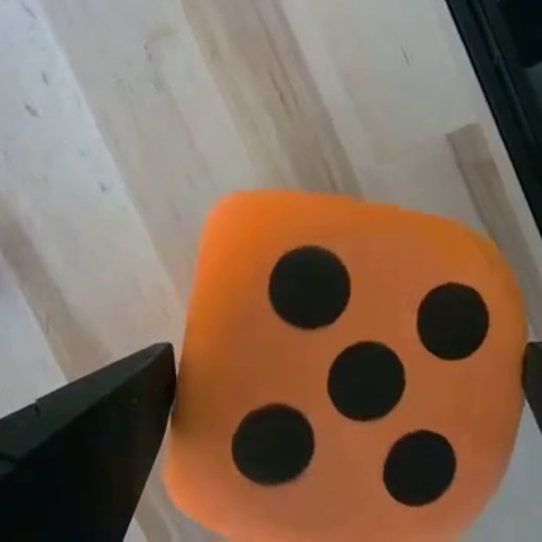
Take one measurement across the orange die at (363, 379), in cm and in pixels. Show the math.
Actual size: about 7.3 cm
Opposite edges: (182, 352), (521, 403)
Size in the image = sqrt((521 - 182)^2 + (403 - 352)^2) = 343 px
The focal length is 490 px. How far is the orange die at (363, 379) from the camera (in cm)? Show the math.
Distance = focal length * actual size / size in the image = 490 * 7.3 / 343 = 10.4 cm
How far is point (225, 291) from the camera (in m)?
0.10
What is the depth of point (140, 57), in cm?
17.0
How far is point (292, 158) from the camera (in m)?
0.18
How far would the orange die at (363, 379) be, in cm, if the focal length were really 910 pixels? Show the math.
Distance = focal length * actual size / size in the image = 910 * 7.3 / 343 = 19.4 cm
